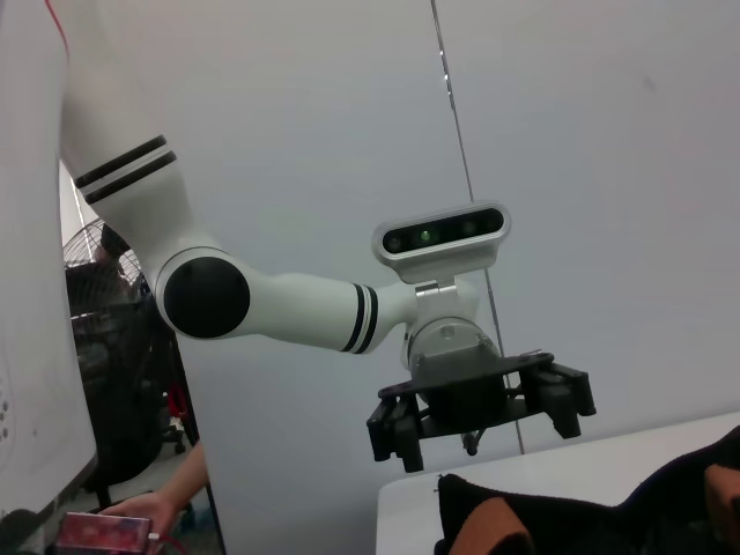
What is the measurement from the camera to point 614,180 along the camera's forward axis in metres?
0.838

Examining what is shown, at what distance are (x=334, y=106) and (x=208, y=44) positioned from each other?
6.27 inches

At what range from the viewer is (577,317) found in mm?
855

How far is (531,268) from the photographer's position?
84.6 centimetres

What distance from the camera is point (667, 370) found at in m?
0.865

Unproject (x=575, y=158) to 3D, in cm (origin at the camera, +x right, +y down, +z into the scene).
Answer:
(23.4, -14.3, 83.3)

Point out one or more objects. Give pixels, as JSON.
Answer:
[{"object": "bag", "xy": [578, 519]}]

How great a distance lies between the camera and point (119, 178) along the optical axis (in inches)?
20.49

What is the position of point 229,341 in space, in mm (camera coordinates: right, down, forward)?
(-179, 75, 846)

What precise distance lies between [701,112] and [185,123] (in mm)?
604

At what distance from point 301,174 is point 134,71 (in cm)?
22.1

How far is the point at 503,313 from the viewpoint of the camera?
852 millimetres

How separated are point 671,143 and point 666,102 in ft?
0.160

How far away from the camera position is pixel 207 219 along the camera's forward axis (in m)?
0.829

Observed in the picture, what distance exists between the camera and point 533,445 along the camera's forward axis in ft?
2.831
